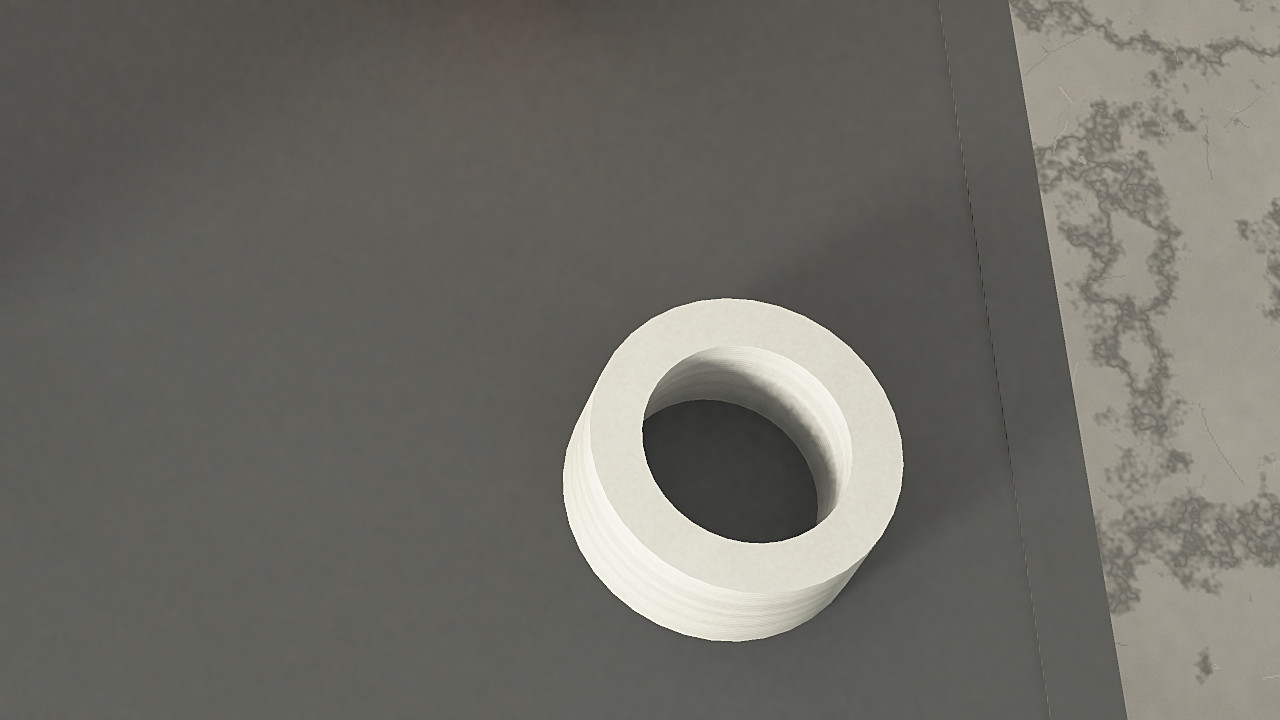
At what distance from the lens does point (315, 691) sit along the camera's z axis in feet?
1.642

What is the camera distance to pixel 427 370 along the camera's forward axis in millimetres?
527

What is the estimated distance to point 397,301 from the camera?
1.742 feet

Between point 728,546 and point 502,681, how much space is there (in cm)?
3.9

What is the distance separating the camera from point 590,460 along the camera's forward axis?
1.663ft

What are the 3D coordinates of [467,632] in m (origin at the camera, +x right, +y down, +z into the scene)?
(-0.025, 0.040, 0.510)

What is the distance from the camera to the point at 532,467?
52.4 centimetres

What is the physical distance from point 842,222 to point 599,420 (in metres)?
0.068

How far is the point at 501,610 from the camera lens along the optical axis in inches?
20.18

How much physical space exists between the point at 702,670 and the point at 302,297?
83 mm

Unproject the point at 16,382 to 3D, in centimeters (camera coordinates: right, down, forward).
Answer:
(-9.2, 0.3, 51.1)

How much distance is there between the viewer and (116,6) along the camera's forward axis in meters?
0.543

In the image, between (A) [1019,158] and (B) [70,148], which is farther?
(A) [1019,158]

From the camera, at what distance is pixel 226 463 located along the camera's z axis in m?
0.513

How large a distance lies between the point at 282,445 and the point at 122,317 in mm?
31

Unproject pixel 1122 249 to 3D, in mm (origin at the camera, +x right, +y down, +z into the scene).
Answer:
(147, -34, 1063)

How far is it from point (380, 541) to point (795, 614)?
62mm

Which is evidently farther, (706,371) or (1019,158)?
(1019,158)

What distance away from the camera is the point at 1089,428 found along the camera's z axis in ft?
3.387

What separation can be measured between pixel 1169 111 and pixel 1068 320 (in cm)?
8.6
